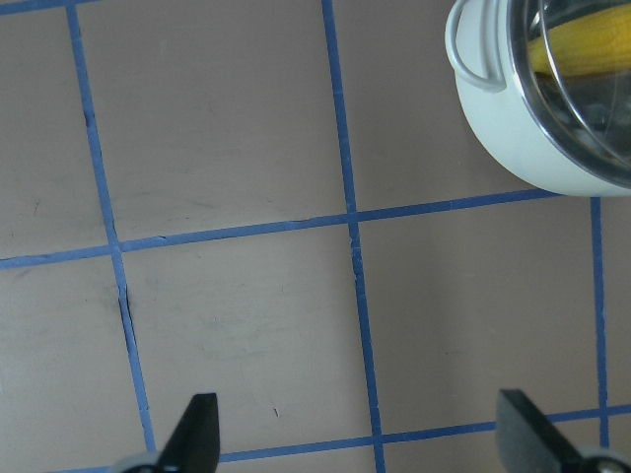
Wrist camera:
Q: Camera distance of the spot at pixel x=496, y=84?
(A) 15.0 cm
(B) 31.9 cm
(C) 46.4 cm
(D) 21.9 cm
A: (B) 31.9 cm
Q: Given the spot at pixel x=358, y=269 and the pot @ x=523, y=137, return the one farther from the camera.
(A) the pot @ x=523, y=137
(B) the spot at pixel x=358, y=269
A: (B) the spot at pixel x=358, y=269
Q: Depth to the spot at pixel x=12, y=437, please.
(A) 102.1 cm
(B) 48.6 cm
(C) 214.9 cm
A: (B) 48.6 cm
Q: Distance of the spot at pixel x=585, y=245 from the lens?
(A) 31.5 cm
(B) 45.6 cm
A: (B) 45.6 cm
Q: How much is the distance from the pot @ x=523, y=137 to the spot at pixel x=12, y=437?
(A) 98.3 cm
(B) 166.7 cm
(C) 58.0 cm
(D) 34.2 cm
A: (C) 58.0 cm
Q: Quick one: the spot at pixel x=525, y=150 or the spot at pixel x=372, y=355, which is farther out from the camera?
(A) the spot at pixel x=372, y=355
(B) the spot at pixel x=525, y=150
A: (A) the spot at pixel x=372, y=355
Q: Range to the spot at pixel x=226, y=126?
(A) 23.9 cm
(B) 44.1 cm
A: (B) 44.1 cm
